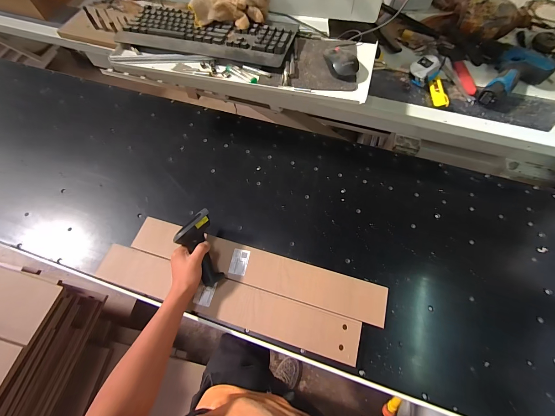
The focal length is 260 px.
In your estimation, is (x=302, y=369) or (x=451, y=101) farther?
(x=302, y=369)

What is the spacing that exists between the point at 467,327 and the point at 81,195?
40.91 inches

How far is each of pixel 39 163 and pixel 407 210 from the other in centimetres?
106.4

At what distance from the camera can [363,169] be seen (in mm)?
744

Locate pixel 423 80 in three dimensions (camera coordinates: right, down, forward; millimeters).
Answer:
(378, -329, 668)

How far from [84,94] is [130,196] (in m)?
0.445

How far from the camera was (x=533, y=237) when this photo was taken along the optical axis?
2.123ft

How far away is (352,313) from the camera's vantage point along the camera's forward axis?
56.1cm

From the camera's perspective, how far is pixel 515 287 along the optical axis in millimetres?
592

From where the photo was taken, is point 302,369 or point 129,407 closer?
point 129,407

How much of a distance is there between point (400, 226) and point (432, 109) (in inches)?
12.24

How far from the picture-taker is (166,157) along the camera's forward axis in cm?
78.2

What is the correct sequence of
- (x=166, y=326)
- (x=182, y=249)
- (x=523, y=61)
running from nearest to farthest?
(x=166, y=326) → (x=182, y=249) → (x=523, y=61)

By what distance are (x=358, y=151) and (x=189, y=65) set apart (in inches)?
20.02

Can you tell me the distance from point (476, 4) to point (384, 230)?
0.721 metres

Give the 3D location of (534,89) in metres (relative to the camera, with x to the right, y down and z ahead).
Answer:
(0.678, -0.313, 0.683)

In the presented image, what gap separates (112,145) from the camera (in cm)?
81.4

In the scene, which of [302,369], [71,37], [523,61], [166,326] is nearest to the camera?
[166,326]

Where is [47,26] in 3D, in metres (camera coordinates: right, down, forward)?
(-0.707, -0.560, 0.796)

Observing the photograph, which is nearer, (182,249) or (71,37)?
(182,249)

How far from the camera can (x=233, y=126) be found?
815 mm

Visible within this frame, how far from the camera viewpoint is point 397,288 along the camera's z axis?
599 millimetres

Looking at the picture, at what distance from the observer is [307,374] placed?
1335 mm
